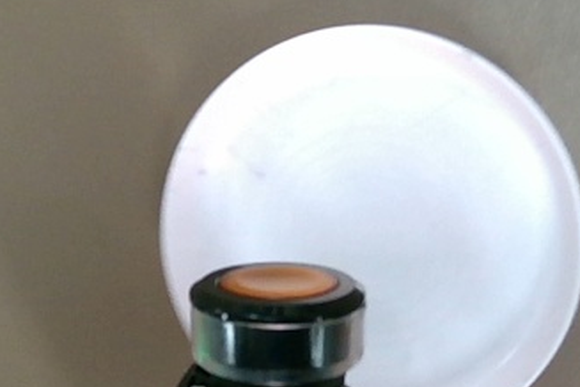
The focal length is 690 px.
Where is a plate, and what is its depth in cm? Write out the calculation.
Position in the image: (371, 151)
Edges: (201, 108), (562, 338)
Size in pixels = sqrt((562 - 201)^2 + (338 - 108)^2) = 428 px
Real size ≈ 18.3 cm
Depth = focal length * real size / size in pixels = 690 * 18.3 / 428 = 29.5 cm
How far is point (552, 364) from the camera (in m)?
0.303
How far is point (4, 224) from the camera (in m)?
0.360
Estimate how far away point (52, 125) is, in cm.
34.2
